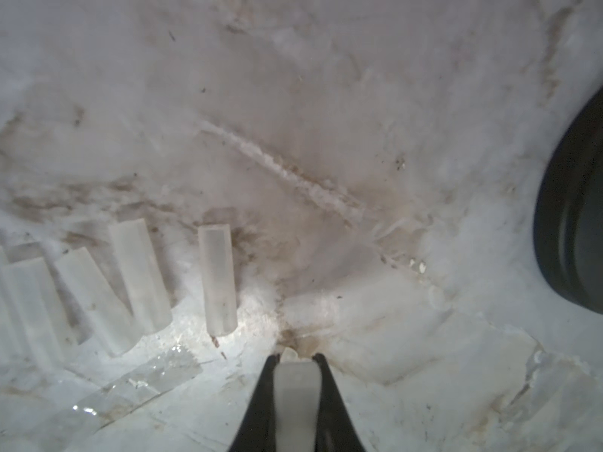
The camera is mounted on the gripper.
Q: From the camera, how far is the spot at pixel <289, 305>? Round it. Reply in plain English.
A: The z-distance from the camera to the spot at pixel <289, 305> is 4 inches.
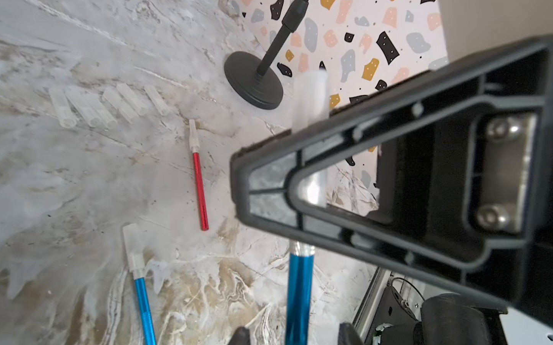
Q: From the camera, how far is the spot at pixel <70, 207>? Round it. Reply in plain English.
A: The z-distance from the camera to the spot at pixel <70, 207> is 9 inches.
